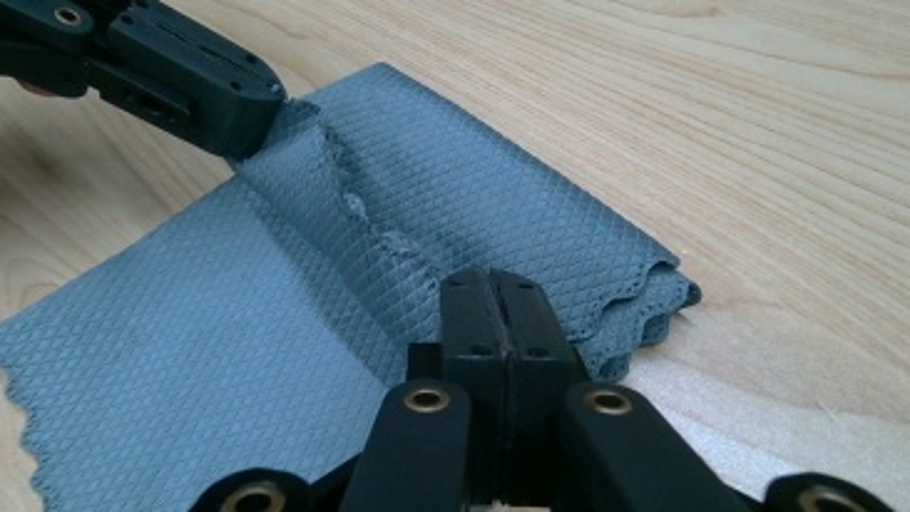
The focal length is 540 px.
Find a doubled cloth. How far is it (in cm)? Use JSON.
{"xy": [207, 364], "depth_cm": 13.8}
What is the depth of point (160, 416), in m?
0.133
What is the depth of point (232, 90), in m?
0.133
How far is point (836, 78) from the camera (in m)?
0.162
